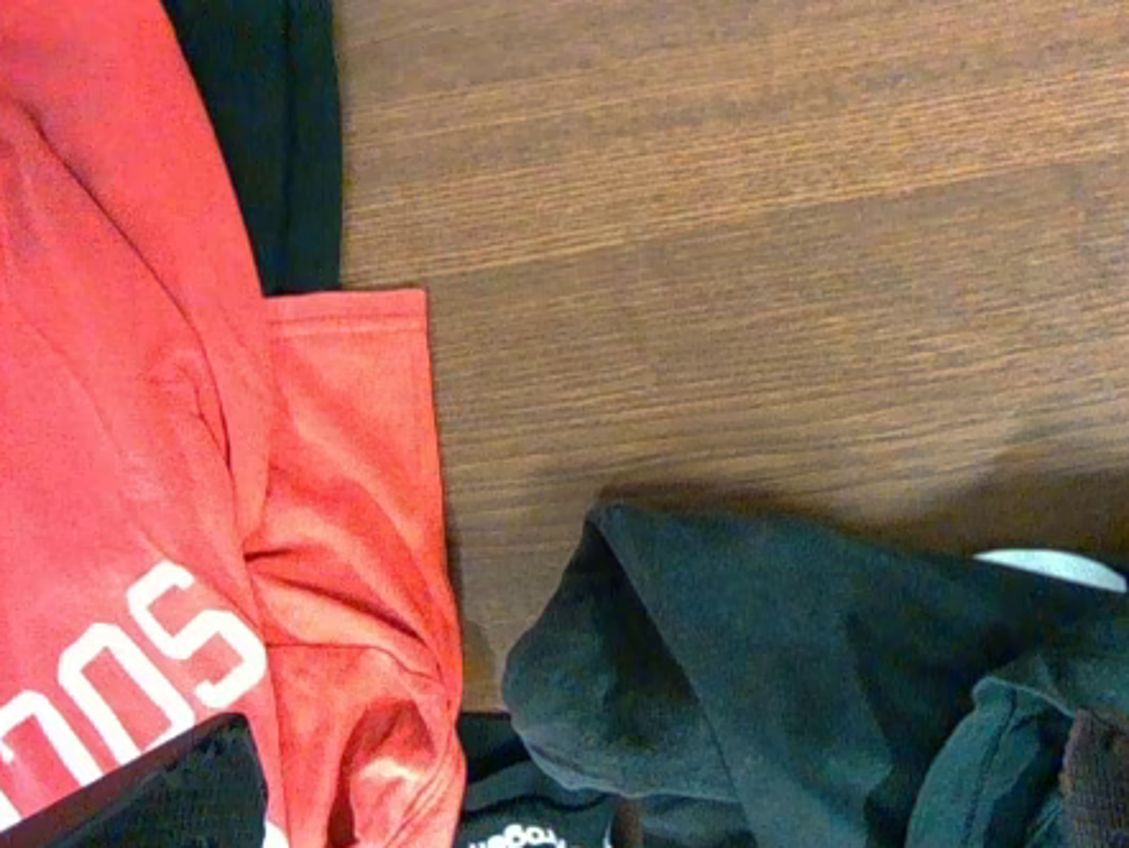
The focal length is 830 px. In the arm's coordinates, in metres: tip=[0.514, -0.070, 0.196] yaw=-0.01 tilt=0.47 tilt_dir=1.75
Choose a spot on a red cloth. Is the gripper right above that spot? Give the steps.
Red cloth: at (146, 532)
Spot straight below the gripper: (714, 572)
Offset right in the image ~ -0.192 m
Offset up in the image ~ 0.008 m
Image right, in the arm's axes = (cos(yaw), sin(yaw)) = (cos(-0.01), sin(-0.01)) = (1.000, -0.010)
Image up, in the arm's axes = (-sin(yaw), cos(yaw)) = (0.010, 1.000)
Move = offset right * image right + offset up * image up = -0.192 * (1.000, -0.010) + 0.008 * (0.010, 1.000) = (-0.192, 0.010) m
New position = tip + move = (0.514, -0.070) + (-0.192, 0.010) = (0.322, -0.060) m
Distance to move = sqrt((-0.192)**2 + 0.010**2) = 0.192 m
Lined up (within 0.02 m)? 0.192 >= 0.02, so no
